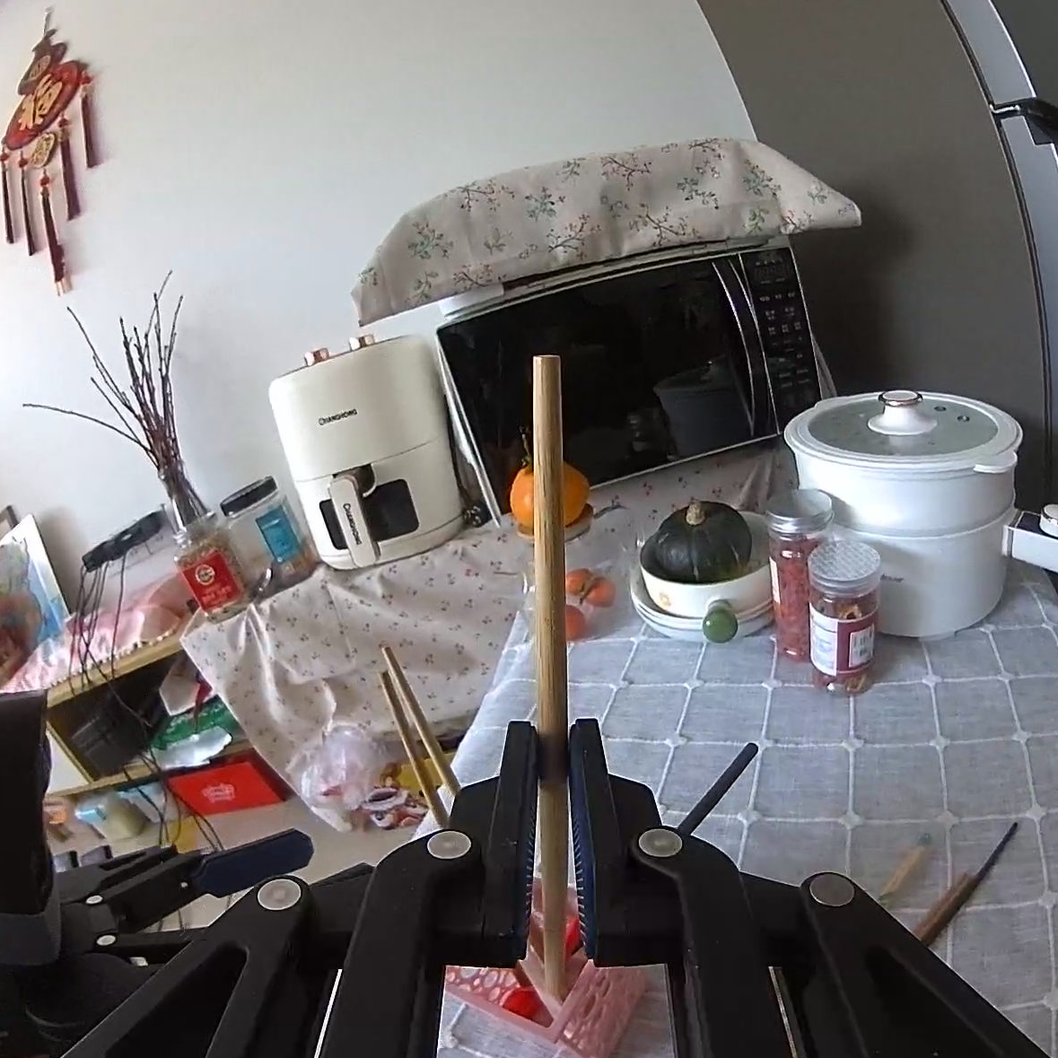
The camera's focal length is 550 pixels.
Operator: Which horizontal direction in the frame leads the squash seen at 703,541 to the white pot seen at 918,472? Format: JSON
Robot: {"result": "right"}
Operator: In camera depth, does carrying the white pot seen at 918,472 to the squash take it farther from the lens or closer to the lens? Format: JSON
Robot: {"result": "farther"}
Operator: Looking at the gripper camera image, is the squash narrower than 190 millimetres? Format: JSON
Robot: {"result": true}
